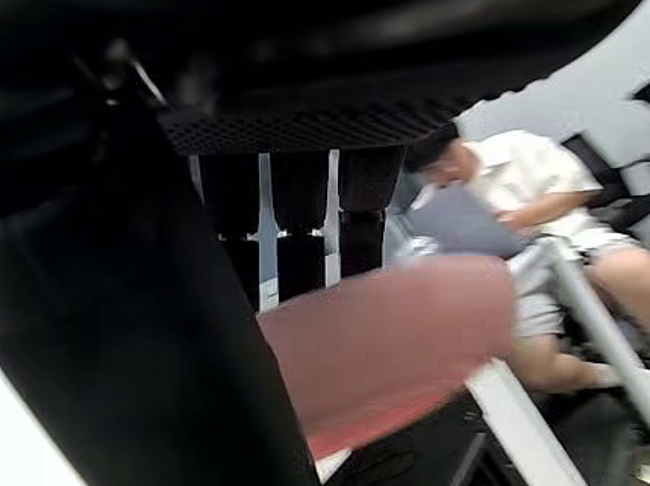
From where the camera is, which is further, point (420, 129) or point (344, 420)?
point (344, 420)

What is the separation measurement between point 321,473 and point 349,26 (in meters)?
0.311

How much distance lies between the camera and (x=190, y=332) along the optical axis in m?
0.048

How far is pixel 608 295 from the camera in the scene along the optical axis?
1.229 m

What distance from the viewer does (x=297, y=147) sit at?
0.090m

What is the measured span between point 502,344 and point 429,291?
0.027m

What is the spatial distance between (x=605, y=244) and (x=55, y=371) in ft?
4.745

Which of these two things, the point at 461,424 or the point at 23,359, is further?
the point at 461,424

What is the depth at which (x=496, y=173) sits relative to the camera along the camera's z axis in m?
1.501

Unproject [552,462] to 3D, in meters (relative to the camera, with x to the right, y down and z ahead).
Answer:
(0.283, 0.277, 0.579)

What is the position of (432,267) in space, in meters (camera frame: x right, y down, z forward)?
(0.027, 0.007, 0.119)

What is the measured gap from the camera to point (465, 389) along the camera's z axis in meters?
0.530

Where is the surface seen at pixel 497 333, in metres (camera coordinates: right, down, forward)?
(0.043, 0.024, 0.119)

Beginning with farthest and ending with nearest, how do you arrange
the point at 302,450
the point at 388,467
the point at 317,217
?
the point at 388,467 > the point at 317,217 > the point at 302,450

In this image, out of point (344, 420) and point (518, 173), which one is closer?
point (344, 420)

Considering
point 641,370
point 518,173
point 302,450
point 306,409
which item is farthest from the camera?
point 518,173

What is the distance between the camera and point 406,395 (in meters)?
0.108

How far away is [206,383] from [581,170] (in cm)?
155.1

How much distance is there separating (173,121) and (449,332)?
0.076m

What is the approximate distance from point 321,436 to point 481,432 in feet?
1.538

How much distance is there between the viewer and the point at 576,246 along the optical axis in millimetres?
1320

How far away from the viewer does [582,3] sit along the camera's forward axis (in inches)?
2.02

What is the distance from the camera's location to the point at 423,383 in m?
0.108
